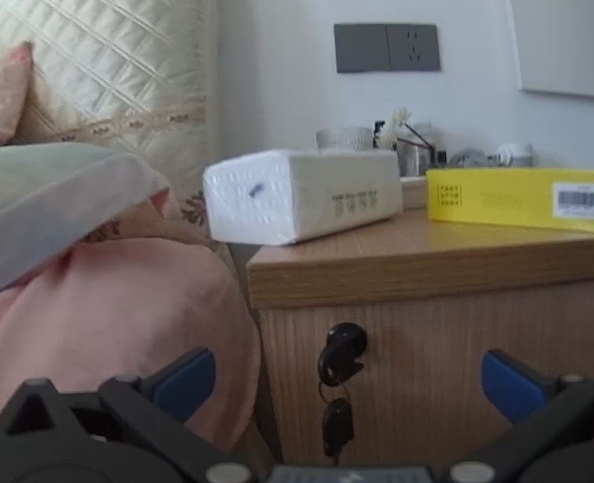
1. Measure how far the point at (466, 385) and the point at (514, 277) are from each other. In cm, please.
Around 7.2 cm.
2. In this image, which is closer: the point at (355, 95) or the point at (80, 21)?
The point at (80, 21).
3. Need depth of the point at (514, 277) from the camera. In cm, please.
Around 20.1 cm.
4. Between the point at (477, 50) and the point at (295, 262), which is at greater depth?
The point at (477, 50).
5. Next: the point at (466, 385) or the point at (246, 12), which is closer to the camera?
The point at (466, 385).
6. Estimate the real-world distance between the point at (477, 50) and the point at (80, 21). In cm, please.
Around 62.8 cm.
